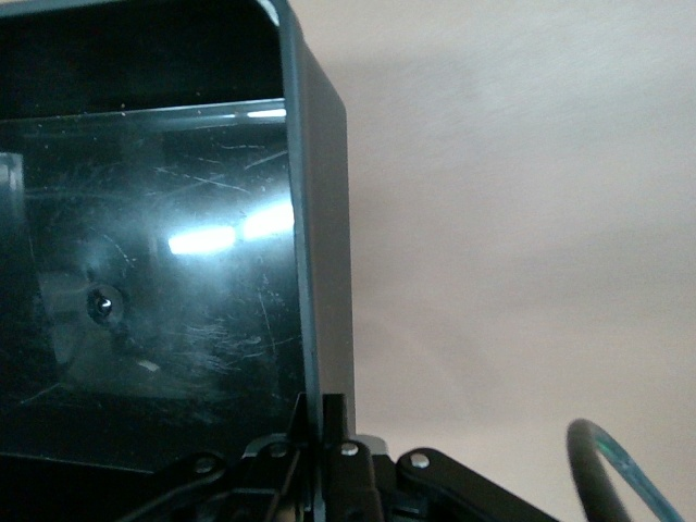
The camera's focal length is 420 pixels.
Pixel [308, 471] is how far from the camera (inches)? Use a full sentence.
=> The estimated depth of pixel [308, 471] from the camera is 5.0 inches.
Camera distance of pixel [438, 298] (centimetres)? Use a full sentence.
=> From the lens, pixel [438, 298] is about 28.3 centimetres away.
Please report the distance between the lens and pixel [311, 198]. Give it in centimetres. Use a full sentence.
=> From where the picture was taken, pixel [311, 198] is about 11.7 centimetres away.
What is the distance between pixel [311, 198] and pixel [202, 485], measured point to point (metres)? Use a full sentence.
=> Between pixel [311, 198] and pixel [202, 485], the distance is 0.078 metres.
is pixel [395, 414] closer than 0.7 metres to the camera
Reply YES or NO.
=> YES.
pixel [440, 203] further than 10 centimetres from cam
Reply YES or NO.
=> YES.
